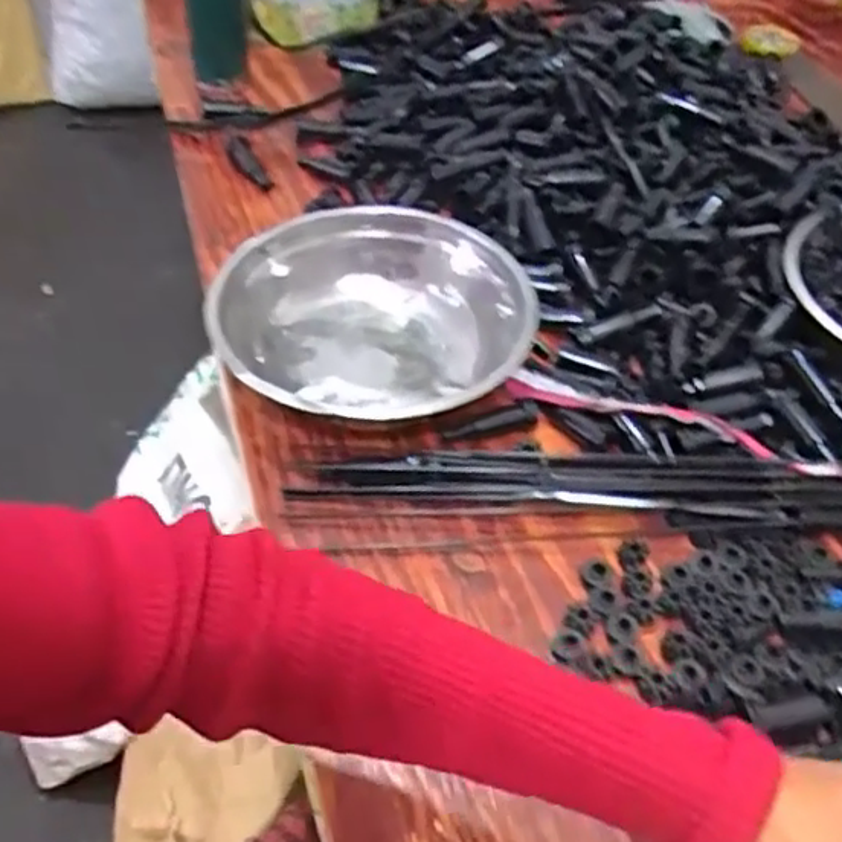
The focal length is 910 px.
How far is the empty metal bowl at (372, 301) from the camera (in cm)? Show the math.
Endpoints: (205, 316), (540, 316)
Physical size ~ 23.9 cm
Size in the image = 540 - 205 = 335 px
Depth = focal length * physical size / size in the image = 910 * 23.9 / 335 = 64.9 cm
